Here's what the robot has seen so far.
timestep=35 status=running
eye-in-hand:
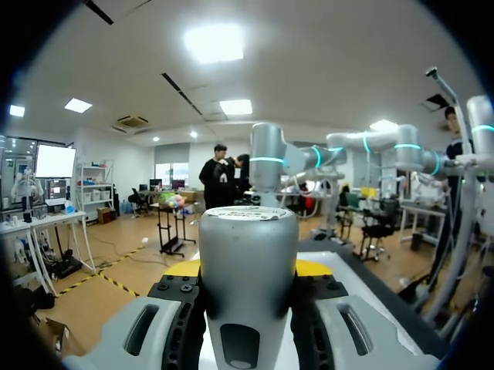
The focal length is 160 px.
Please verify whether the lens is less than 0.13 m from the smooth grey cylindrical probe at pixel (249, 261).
yep
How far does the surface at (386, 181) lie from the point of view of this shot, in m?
3.71
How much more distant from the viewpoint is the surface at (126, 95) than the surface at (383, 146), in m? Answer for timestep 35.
1.36
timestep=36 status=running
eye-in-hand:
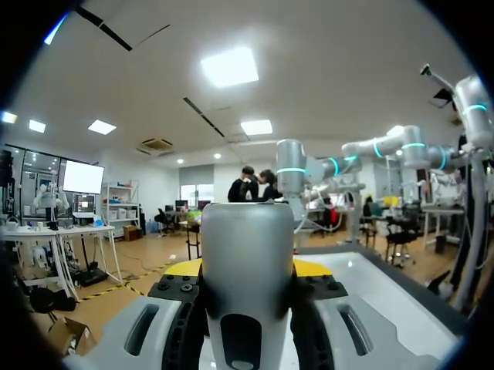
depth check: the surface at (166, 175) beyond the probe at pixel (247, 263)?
yep
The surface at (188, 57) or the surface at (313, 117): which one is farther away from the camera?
surface at (313, 117)
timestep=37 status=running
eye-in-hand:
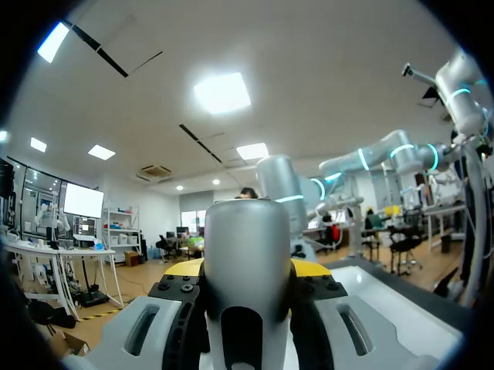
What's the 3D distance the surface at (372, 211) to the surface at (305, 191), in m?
4.53
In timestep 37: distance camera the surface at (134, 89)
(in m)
1.34
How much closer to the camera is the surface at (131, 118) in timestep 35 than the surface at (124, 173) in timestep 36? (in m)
0.93
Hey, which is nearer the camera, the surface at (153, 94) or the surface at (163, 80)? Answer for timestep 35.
surface at (163, 80)
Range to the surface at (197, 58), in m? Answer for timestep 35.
1.41
